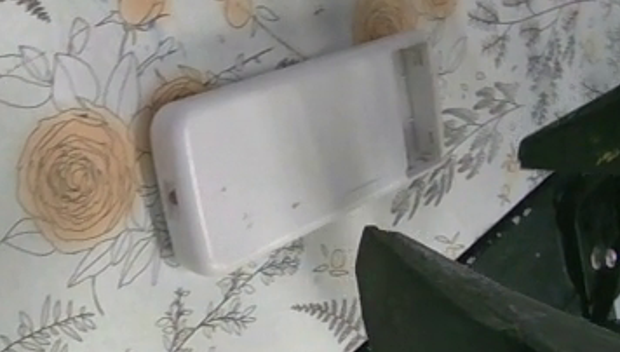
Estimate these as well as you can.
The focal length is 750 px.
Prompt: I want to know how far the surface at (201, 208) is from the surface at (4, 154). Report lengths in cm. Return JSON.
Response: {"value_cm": 5.9}

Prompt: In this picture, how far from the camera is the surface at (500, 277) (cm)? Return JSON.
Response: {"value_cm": 37.6}

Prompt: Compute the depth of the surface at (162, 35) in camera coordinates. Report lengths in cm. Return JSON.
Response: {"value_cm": 22.5}

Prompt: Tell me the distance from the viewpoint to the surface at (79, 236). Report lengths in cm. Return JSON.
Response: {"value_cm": 20.7}

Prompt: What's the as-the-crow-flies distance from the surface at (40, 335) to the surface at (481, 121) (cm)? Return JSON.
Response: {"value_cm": 22.9}

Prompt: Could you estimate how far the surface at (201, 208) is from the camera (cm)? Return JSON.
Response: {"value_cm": 21.7}

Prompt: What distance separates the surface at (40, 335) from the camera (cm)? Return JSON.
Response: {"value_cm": 20.0}

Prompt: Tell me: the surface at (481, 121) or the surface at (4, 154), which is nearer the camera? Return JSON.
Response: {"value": "surface at (4, 154)"}

